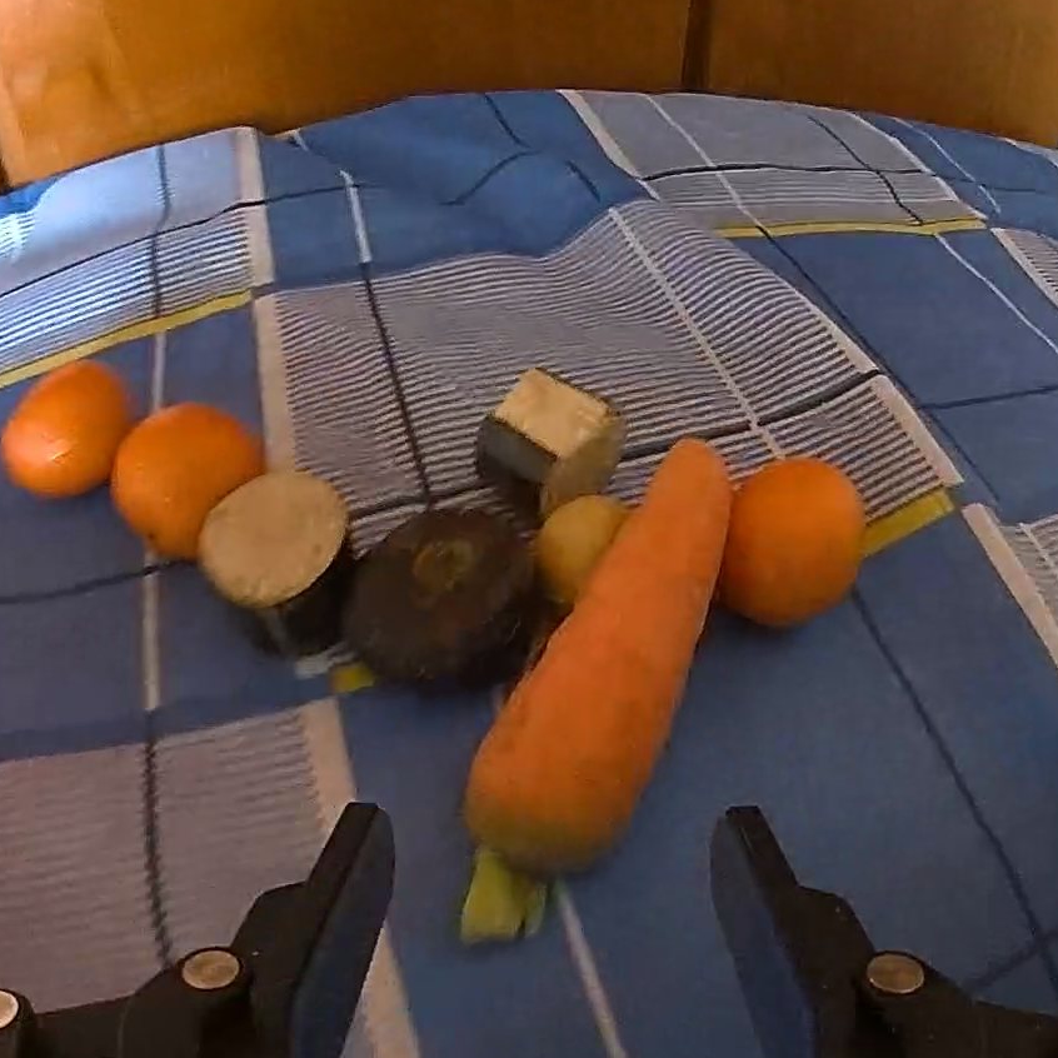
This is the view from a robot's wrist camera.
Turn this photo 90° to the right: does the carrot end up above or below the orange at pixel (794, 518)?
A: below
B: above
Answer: B
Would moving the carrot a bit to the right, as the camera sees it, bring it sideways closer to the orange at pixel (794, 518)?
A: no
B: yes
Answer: B
